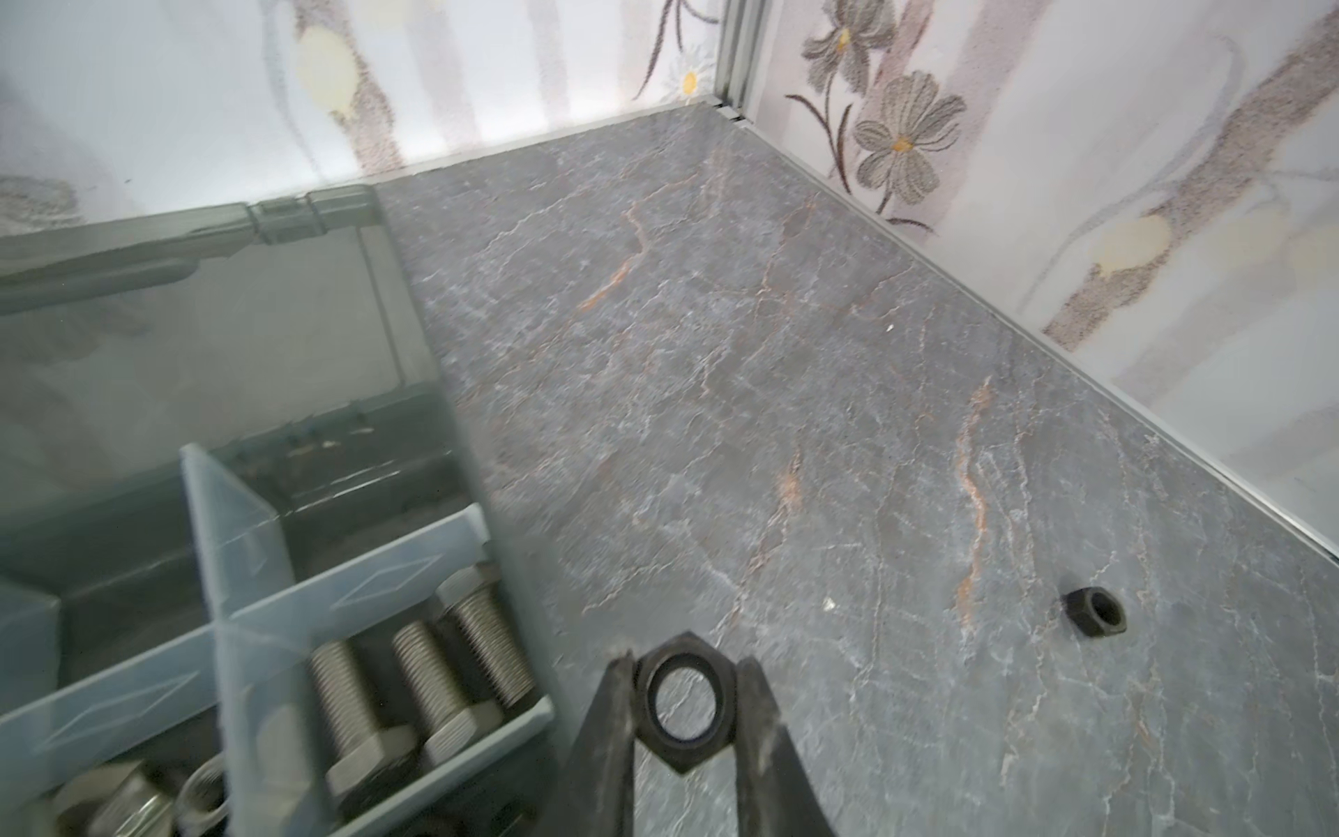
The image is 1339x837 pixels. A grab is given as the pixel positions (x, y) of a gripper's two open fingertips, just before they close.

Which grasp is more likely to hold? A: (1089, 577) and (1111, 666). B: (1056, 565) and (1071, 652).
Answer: A

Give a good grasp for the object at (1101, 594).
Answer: [[1059, 569], [1119, 663]]

